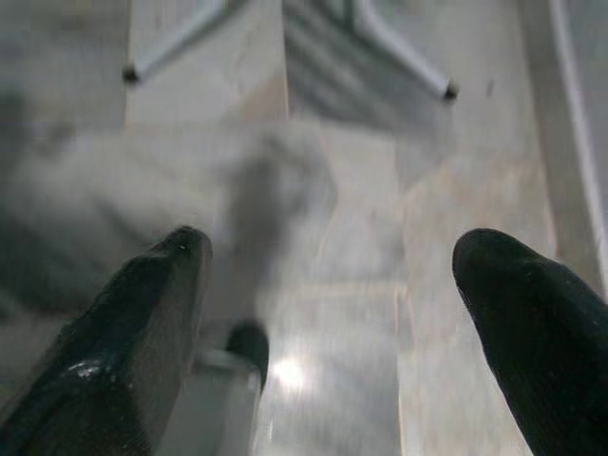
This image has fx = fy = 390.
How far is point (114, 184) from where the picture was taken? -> 659 millimetres.
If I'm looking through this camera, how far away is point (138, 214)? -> 648 millimetres.
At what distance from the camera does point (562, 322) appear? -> 62 millimetres.
